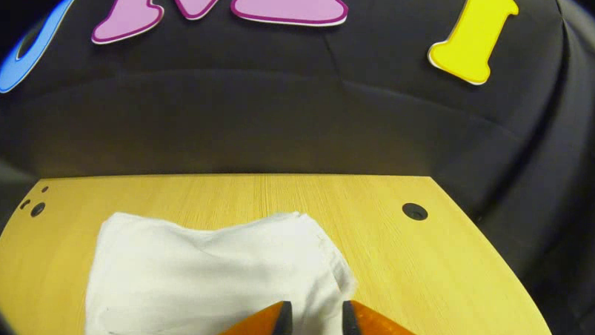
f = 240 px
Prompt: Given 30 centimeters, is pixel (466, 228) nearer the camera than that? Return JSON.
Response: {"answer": false}

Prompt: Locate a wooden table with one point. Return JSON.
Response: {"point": [437, 275]}

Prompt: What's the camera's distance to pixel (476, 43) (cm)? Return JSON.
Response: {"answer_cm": 27.2}

